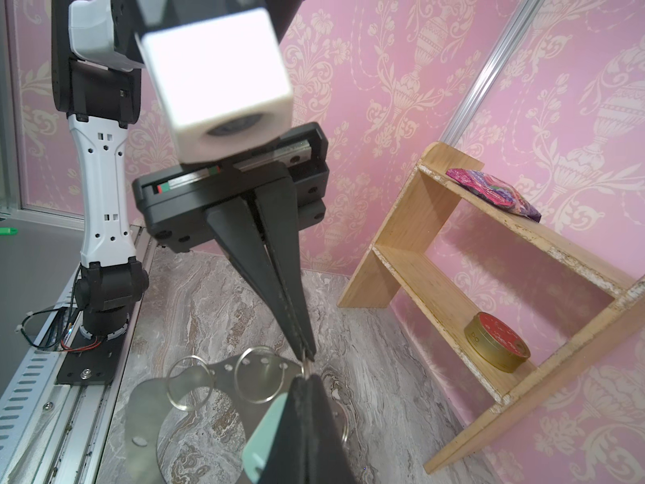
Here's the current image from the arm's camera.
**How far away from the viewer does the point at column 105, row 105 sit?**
I'd say 331 millimetres.

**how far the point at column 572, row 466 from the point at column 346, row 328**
My estimate is 472 millimetres.

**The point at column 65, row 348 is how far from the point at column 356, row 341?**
Best guess: 593 millimetres.

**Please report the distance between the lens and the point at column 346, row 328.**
About 751 millimetres.

